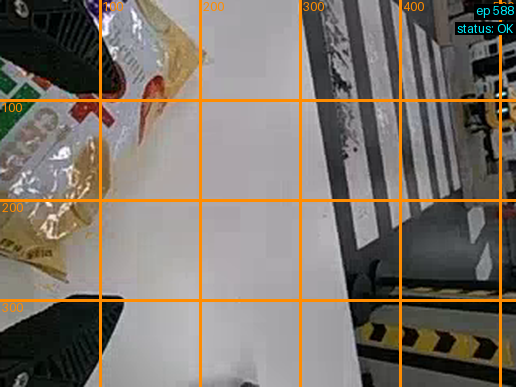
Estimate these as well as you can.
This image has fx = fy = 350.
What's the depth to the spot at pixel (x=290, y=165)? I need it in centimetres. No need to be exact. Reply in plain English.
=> 48 cm.
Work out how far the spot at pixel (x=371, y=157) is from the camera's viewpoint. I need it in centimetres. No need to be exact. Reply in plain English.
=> About 274 cm from the camera.
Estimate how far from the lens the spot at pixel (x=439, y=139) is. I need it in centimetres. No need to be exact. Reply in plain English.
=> Somewhere near 466 cm.
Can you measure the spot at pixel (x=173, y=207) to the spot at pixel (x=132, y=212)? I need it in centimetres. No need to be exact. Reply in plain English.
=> It's about 4 cm.
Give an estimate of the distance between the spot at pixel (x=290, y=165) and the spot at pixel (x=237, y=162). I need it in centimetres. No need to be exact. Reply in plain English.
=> It comes to 11 cm.
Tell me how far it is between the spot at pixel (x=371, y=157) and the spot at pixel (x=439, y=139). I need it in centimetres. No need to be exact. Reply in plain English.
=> approx 248 cm
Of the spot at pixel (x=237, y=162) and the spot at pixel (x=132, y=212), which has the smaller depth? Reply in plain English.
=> The spot at pixel (x=132, y=212) is closer.
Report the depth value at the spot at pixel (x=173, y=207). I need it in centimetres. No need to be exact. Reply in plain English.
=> 32 cm.
